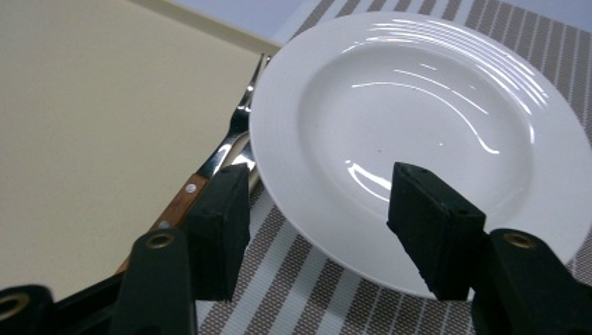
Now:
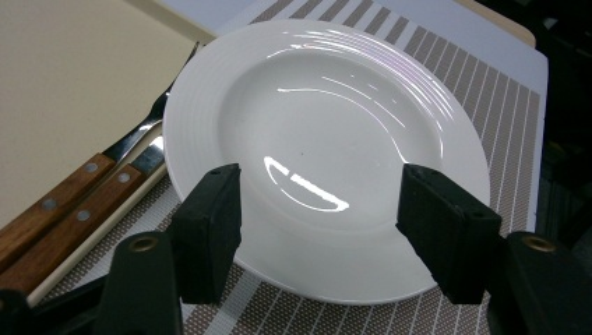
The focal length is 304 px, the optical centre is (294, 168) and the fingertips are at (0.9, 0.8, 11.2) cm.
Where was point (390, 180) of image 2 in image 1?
[475, 172]
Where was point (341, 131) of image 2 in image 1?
[418, 124]
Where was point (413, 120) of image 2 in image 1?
[496, 106]
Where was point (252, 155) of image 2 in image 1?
[332, 157]
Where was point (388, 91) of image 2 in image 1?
[465, 77]
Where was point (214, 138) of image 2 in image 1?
[298, 146]
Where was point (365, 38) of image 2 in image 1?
[438, 24]
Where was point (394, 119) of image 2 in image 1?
[474, 106]
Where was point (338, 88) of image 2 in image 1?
[411, 79]
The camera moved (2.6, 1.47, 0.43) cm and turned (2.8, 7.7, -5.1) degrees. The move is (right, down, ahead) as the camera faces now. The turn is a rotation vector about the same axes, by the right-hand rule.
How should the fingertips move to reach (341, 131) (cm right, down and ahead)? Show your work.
In image 1: (418, 124)
Lens distortion: small
Without the rotation = (418, 124) rotated by (-2.8, -7.7, 5.1) degrees = (375, 150)
Disparity in x = 375 - 341 = 34 px
Pixels from centre = 375 - 294 = 81 px
Depth = (focal length * move right - pixels from centre * move ahead) / disparity = (304 * 2.6 - 81 * 0.43) / 34 = (790.4 - 34.83) / 34 = 755.57 / 34 = 22.2 cm
Right of the camera = (x - centre x) * depth / focal length = (341 - 294) * 22.2 / 304 = 3.4 cm
Down from the camera = (y - centre y) * depth / focal length = (131 - 168) * 22.2 / 304 = -2.7 cm
Offset = (right, down, depth) - fingertips = (3.4, -2.7, 22.2) - (0.9, 0.8, 11.2) = (2.5, -3.5, 11.0) cm
Between the fingers? no
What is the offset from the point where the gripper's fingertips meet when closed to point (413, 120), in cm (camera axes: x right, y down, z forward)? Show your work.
In image 1: (496, 106)
Lens distortion: small
Without the rotation = (496, 106) rotated by (-2.8, -7.7, 5.1) degrees = (444, 140)
Disparity in x = 444 - 413 = 31 px
Pixels from centre = 444 - 294 = 150 px
Depth = (focal length * move right - pixels from centre * move ahead) / disparity = (304 * 2.6 - 150 * 0.43) / 31 = (790.4 - 64.5) / 31 = 725.9 / 31 = 23.4 cm
Right of the camera = (x - centre x) * depth / focal length = (413 - 294) * 23.4 / 304 = 9.2 cm
Down from the camera = (y - centre y) * depth / focal length = (120 - 168) * 23.4 / 304 = -3.7 cm
Offset = (right, down, depth) - fingertips = (9.2, -3.7, 23.4) - (0.9, 0.8, 11.2) = (8.3, -4.5, 12.2) cm
Between the fingers? no
